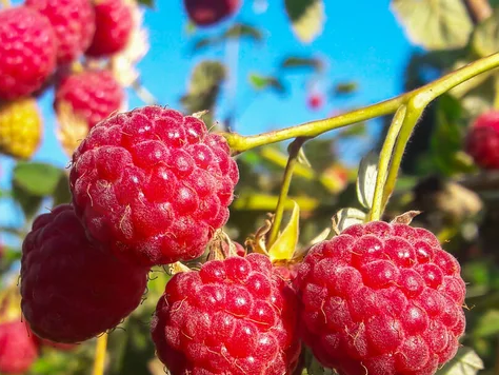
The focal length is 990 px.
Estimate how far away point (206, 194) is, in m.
0.120
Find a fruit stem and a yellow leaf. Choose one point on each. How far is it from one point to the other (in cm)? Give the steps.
Fruit stem: pixel (385, 162), depth ≈ 12.2 cm
Yellow leaf: pixel (286, 238), depth ≈ 13.4 cm
Offset in the image plane ≈ 1.4 cm
Depth offset = 13.4 − 12.2 = 1.2 cm
Distance = √(offset in the image plane² + depth offset²) = √(1.4² + 1.2²) = 1.8 cm
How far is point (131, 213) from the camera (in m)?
0.118
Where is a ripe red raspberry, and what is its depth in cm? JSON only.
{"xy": [152, 184], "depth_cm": 11.9}
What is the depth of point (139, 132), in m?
0.122
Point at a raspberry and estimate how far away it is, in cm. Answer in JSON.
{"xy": [381, 304], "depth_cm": 11.6}
